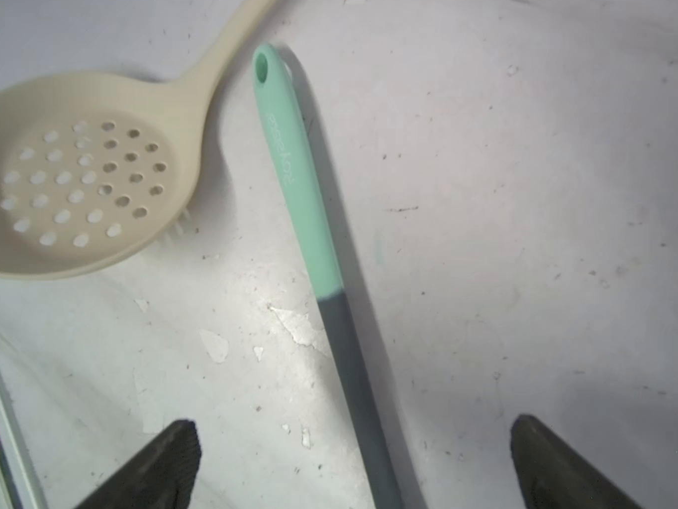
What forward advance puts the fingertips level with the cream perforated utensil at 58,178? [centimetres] 8.7
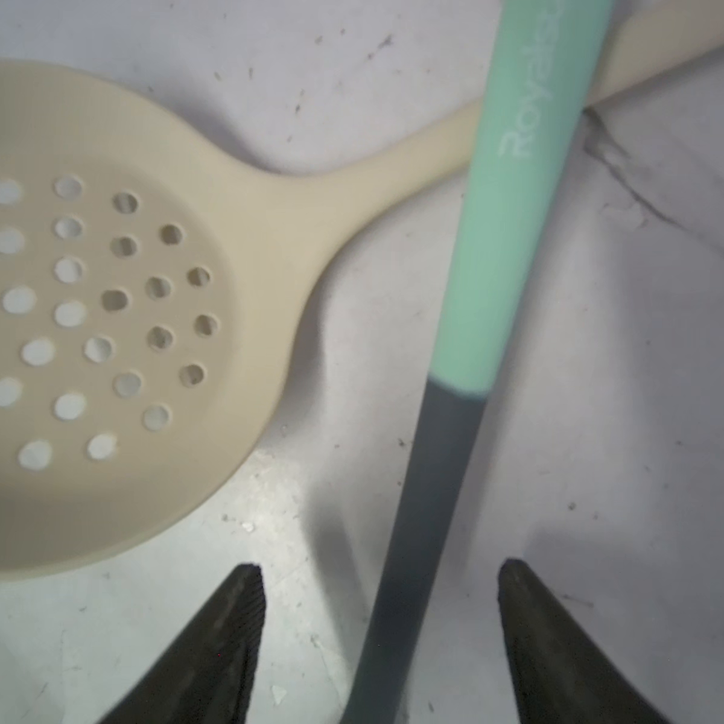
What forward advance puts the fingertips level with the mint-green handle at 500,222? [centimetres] 2.0
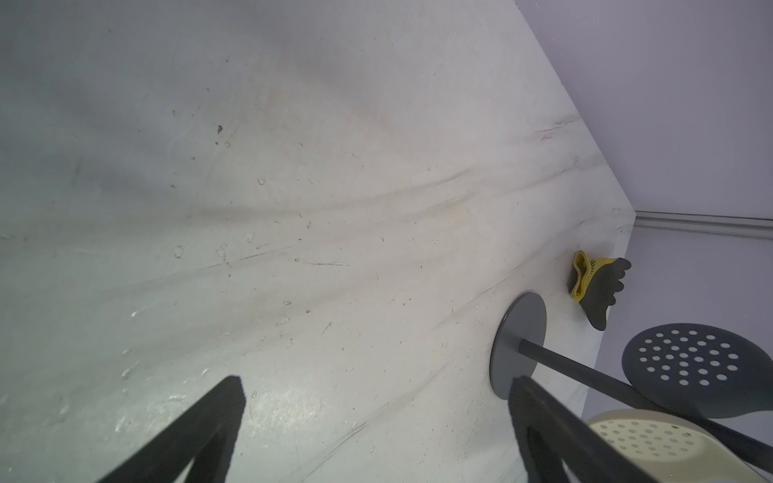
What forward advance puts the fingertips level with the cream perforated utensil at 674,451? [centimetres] 7.8
